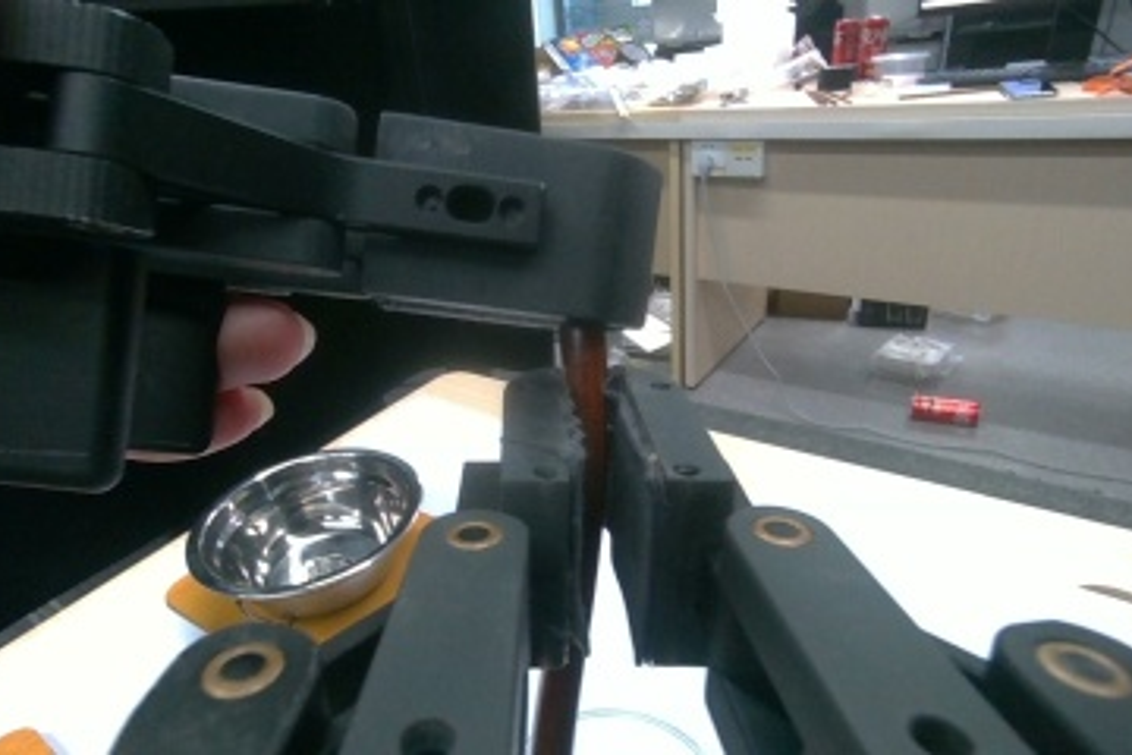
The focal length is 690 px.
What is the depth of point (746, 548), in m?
0.07
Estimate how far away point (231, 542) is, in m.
0.41
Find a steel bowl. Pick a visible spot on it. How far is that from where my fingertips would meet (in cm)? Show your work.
Where the fingertips would meet: at (579, 419), depth ≈ 11.2 cm
Steel bowl: at (290, 542), depth ≈ 44.3 cm
Ahead = object depth - fingertip depth = 44.3 - 11.2 = 33.1 cm
Right of the fingertips ≈ -16.1 cm
Down from the fingertips ≈ 10.0 cm
Distance = sqrt(ahead^2 + right^2 + down^2) = sqrt(33.1^2 + (-16.1)^2 + 10.0^2) = 38.1 cm
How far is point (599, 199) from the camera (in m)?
0.08
